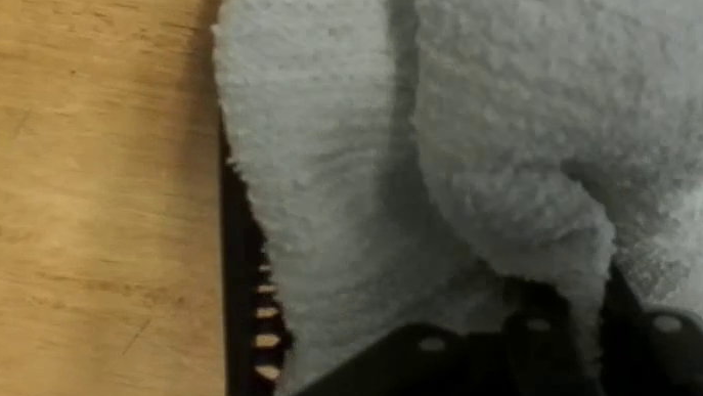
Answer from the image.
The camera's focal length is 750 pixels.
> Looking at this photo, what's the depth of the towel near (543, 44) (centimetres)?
Approximately 14.6 cm
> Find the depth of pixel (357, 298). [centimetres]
Approximately 16.1 cm
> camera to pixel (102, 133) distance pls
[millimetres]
Approximately 281 mm
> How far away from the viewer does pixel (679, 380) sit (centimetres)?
Approximately 10.1 cm
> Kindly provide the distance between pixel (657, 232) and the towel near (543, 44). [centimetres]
Approximately 5.0 cm
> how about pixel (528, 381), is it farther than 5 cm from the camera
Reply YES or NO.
YES
